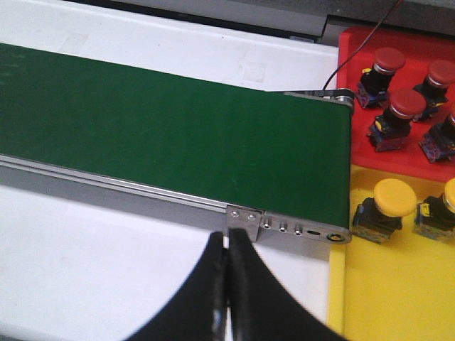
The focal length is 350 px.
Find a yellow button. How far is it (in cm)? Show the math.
Location: (395, 198)
Opposite edges: (374, 197), (416, 197)
Span in the image = 416 - 374 = 42 px
Actual span: about 3.6 cm
Depth = focal length * actual span / span in the image = 350 * 3.6 / 42 = 30.0 cm
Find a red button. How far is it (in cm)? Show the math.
Location: (389, 58)
Opposite edges: (375, 59), (404, 59)
Span in the image = 404 - 375 = 29 px
Actual span: about 3.4 cm
Depth = focal length * actual span / span in the image = 350 * 3.4 / 29 = 41.0 cm
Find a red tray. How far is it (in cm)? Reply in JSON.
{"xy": [421, 50], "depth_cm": 51.9}
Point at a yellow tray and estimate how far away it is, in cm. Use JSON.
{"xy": [392, 288], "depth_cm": 34.7}
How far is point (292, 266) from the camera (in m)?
0.358
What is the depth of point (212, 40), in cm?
55.3
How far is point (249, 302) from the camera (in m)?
0.072
